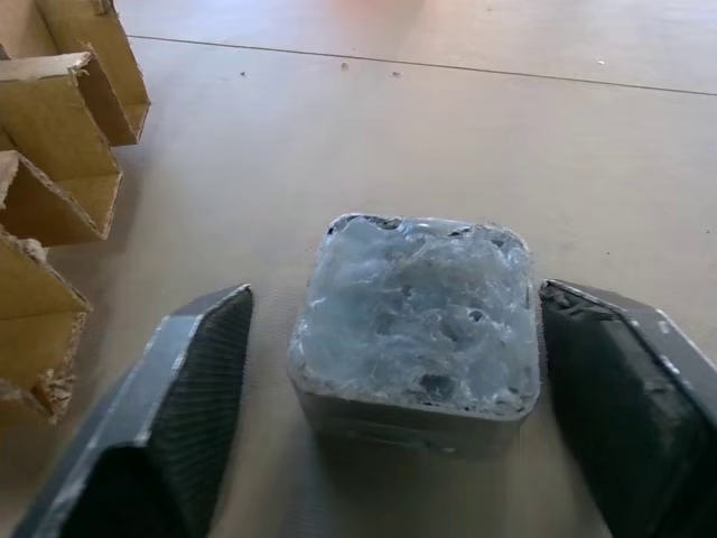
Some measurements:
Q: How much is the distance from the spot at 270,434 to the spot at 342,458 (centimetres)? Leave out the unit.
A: 1.6
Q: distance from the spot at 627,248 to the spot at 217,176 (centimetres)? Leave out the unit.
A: 12.3
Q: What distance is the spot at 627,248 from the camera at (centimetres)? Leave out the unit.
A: 11.9
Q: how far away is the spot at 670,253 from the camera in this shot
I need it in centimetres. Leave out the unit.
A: 11.8
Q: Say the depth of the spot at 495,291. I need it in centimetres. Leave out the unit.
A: 8.3
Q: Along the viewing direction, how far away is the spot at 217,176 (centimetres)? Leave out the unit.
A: 14.3
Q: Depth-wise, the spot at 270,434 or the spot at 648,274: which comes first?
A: spot at 270,434
